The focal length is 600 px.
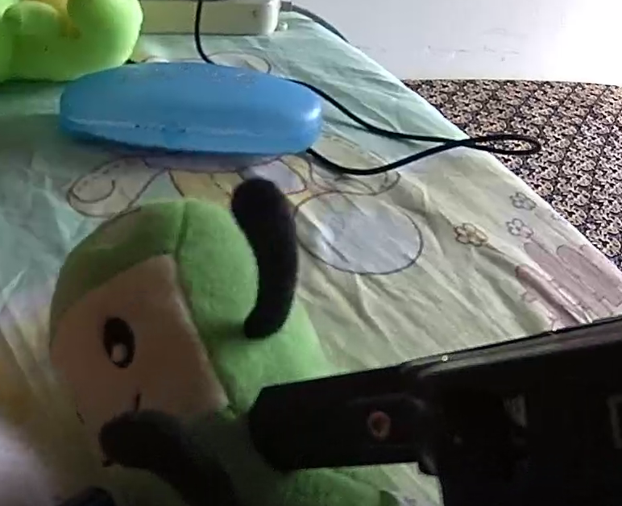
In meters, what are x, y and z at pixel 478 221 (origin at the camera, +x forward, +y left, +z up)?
(0.324, -0.092, 0.019)

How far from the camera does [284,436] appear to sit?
0.393 ft

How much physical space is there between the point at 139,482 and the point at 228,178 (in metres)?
0.212

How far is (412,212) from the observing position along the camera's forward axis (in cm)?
32.1

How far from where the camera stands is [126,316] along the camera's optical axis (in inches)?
5.67

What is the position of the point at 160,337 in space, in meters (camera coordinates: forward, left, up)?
(0.139, 0.036, -0.019)

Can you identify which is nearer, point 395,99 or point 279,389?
point 279,389

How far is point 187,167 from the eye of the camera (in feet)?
1.051

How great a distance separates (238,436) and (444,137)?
12.37 inches

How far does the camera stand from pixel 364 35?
72.7 centimetres

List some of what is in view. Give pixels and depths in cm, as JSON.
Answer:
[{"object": "power strip", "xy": [218, 10], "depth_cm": 45.8}, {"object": "green frog plush", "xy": [31, 24], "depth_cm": 32.6}, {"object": "dark patterned cloth", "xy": [619, 161], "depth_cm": 75.6}, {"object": "blue case", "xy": [192, 109], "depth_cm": 32.2}]

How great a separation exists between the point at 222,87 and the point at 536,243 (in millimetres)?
195

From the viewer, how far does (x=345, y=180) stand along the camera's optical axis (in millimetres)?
334

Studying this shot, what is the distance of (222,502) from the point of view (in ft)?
0.386

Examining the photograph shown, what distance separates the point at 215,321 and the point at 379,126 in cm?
28.0

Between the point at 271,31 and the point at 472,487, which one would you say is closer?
the point at 472,487

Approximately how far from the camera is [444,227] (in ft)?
1.028

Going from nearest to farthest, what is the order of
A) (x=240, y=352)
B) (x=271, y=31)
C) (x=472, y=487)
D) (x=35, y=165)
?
(x=472, y=487) < (x=240, y=352) < (x=35, y=165) < (x=271, y=31)
